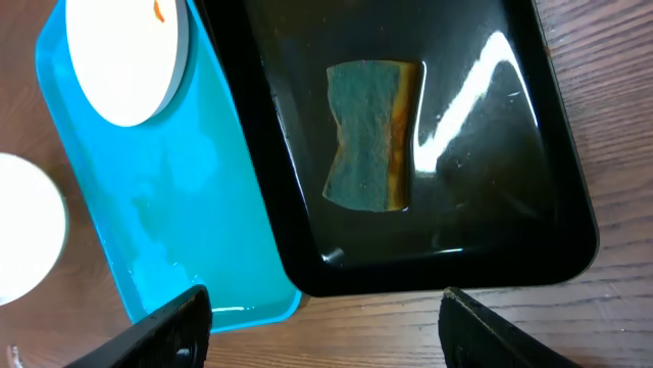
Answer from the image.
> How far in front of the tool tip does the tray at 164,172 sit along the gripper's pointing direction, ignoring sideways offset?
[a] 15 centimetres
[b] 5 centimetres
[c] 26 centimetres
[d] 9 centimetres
c
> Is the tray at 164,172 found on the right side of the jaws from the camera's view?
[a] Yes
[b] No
b
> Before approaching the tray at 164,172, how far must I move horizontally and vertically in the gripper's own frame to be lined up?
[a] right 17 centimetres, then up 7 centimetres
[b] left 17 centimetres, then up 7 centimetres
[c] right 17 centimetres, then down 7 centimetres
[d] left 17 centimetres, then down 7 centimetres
d
